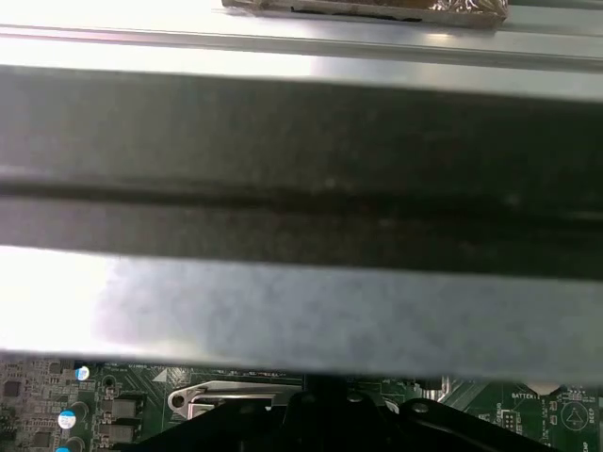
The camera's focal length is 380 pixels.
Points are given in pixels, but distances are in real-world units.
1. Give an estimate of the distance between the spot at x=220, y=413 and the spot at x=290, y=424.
Approximately 0.020 m.
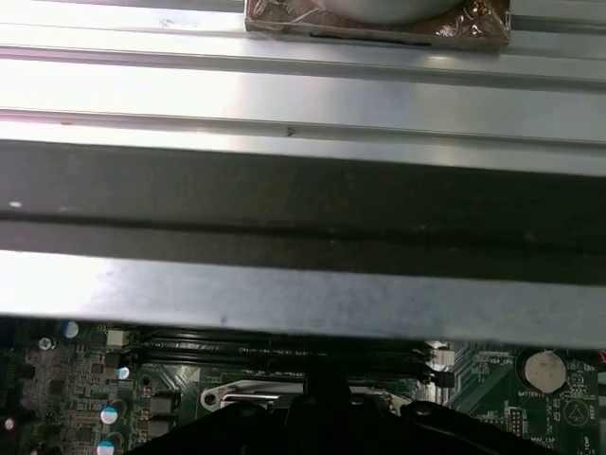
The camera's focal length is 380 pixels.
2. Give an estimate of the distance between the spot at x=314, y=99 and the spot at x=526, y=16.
Approximately 0.143 m.
